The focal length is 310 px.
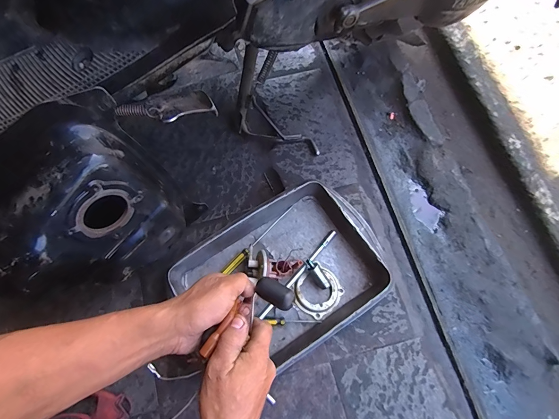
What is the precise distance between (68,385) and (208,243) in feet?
0.992

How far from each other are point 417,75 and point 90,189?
0.780 meters

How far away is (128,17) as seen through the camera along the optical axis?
324 mm

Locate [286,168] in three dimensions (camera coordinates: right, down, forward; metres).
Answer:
(0.012, -0.087, 0.659)

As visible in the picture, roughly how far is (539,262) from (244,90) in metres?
0.692

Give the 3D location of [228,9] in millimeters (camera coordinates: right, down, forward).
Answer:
(-50, -193, 299)

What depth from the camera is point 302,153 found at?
67.2 cm

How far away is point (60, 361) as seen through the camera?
0.276 metres

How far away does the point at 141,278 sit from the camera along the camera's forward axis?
569mm

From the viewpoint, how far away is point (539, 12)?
0.846 m

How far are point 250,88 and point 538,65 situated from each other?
695 millimetres

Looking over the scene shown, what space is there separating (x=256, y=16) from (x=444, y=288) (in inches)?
22.88

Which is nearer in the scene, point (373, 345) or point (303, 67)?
point (373, 345)

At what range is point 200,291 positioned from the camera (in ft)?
1.118

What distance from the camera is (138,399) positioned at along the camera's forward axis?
513 mm

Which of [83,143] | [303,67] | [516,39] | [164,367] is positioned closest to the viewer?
[83,143]

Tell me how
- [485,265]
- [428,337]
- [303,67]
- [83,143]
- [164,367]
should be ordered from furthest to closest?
1. [303,67]
2. [485,265]
3. [428,337]
4. [164,367]
5. [83,143]

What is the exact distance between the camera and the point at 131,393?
1.687 feet

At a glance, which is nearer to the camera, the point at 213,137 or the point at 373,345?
the point at 373,345

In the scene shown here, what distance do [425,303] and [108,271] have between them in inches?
21.81

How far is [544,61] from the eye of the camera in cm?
80.3

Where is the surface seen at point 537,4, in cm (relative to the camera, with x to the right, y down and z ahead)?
(64.5, -51.8, 85.5)
